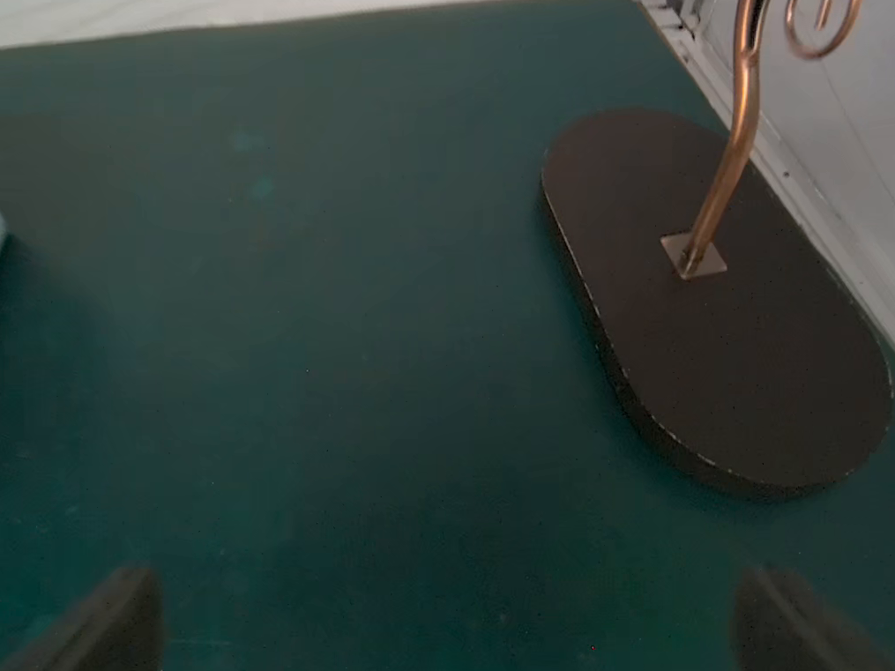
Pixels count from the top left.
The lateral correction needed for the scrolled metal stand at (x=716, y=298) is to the right.
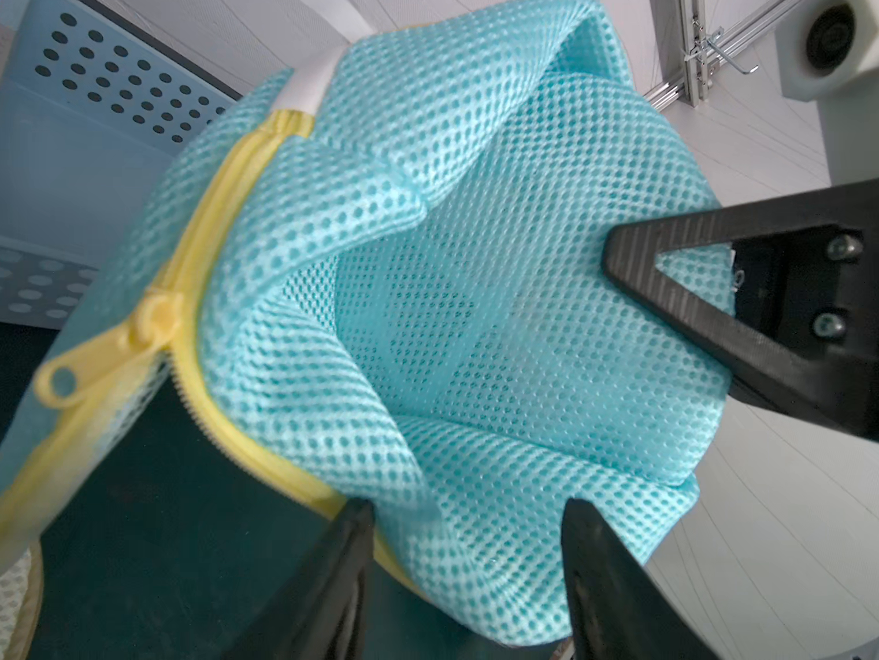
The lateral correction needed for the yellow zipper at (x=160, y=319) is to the left.
